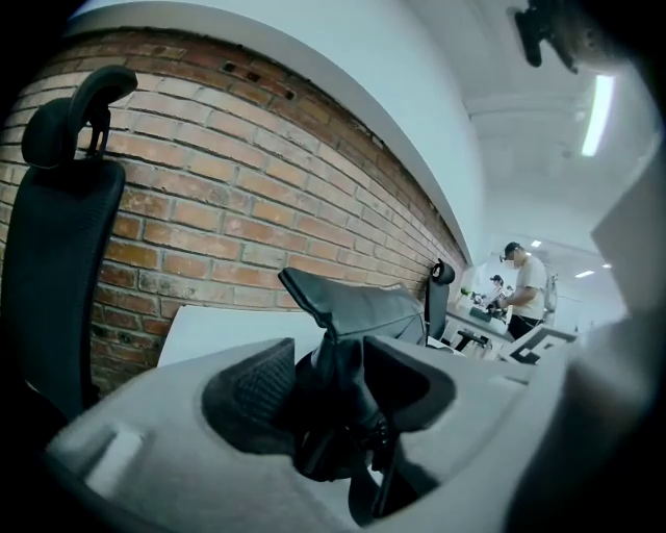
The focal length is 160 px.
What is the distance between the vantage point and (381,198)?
1.951ft

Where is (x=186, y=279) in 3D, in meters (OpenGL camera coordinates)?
(-0.342, -0.036, -0.291)

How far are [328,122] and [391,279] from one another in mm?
722

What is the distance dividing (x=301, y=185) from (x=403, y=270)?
2.248ft

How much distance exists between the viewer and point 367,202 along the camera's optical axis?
560 mm

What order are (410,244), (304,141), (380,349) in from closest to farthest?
(380,349) < (304,141) < (410,244)

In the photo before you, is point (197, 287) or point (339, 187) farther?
point (339, 187)

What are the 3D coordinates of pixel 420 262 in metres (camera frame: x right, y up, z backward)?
(0.580, 0.010, -0.948)

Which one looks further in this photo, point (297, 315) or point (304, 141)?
point (297, 315)

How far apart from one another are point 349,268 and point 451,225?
3.176 feet

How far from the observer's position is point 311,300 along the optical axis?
0.10m

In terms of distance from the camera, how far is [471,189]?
3.490 feet

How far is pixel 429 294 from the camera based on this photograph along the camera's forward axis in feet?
2.92

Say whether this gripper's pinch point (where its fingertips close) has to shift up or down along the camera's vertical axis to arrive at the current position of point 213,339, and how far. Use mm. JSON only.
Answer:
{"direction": "down", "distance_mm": 96}

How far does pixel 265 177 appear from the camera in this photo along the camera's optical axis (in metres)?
0.35

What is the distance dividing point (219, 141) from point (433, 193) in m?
0.91

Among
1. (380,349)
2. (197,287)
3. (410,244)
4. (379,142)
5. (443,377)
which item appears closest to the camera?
(443,377)

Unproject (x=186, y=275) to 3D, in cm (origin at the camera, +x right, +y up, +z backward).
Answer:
(-34.0, -2.6, -28.9)

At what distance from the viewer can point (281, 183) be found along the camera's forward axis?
0.37 m

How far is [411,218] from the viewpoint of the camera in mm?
762

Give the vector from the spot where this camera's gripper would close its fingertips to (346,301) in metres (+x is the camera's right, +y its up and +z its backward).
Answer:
(0.002, 0.026, -0.005)

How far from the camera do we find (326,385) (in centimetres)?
8.1

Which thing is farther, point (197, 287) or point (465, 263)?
point (465, 263)

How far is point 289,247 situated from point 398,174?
23.02 inches

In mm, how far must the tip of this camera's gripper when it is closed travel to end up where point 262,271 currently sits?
351

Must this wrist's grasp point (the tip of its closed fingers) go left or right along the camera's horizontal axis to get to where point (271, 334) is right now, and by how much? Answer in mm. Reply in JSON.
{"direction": "left", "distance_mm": 157}

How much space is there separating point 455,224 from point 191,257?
140.2cm
